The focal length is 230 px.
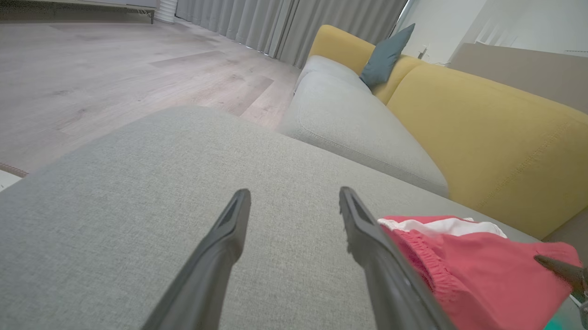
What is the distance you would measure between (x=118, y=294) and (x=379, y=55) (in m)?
2.105

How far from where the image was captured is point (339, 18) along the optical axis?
3.219 metres

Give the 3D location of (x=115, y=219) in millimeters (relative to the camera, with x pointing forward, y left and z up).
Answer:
(197, 160, -49)

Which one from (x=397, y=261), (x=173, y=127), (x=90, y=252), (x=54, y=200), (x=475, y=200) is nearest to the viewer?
(x=397, y=261)

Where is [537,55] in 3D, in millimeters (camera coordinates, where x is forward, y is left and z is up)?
(977, -1096, 500)

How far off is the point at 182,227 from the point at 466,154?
0.879m

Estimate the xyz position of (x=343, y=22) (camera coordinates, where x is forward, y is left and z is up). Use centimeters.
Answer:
(323.5, -69.5, 201.1)

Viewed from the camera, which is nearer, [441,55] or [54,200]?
[54,200]

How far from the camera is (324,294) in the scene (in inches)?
8.05

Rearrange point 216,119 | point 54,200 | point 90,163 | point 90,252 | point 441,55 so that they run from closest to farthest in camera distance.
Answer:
point 90,252
point 54,200
point 90,163
point 216,119
point 441,55

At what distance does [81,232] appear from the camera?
179 mm

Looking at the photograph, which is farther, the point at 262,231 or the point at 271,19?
the point at 271,19

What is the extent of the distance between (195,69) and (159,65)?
10.36 inches

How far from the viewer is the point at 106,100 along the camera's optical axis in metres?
1.013

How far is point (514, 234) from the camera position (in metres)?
0.486

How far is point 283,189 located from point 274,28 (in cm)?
361.9

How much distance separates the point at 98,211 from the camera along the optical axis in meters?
0.198

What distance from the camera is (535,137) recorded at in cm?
57.3

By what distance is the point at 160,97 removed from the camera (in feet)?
3.929

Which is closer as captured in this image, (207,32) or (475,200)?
(475,200)

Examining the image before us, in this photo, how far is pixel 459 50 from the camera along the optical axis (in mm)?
1577

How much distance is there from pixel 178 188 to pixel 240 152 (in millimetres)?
119

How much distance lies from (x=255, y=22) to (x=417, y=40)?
2.213 meters
